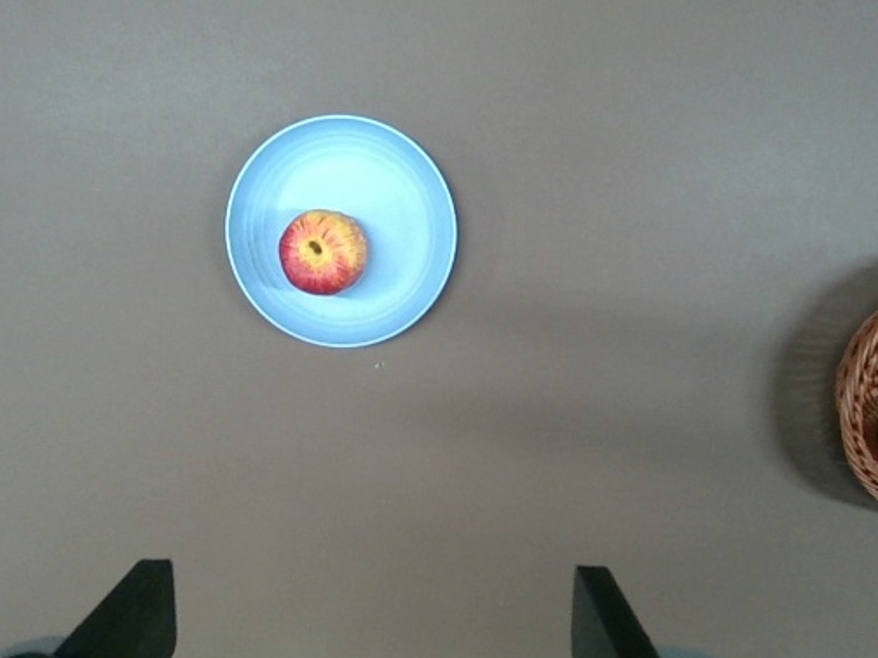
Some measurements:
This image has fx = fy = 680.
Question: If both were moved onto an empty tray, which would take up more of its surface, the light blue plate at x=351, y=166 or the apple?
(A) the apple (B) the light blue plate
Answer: B

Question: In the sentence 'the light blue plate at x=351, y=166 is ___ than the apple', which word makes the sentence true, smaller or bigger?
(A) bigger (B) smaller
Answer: A

